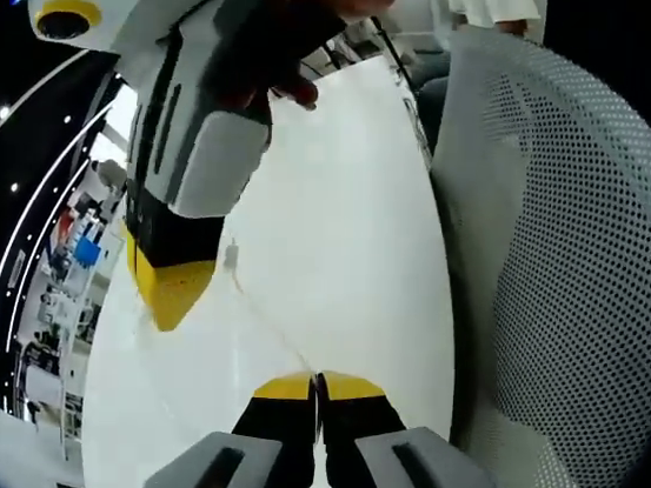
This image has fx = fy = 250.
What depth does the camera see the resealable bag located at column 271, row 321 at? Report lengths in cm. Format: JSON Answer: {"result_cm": 25.8}
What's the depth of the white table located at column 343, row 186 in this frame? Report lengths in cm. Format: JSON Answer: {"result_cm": 31.2}
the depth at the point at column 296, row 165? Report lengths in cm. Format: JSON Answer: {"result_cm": 39.9}
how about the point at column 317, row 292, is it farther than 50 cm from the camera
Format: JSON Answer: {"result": false}
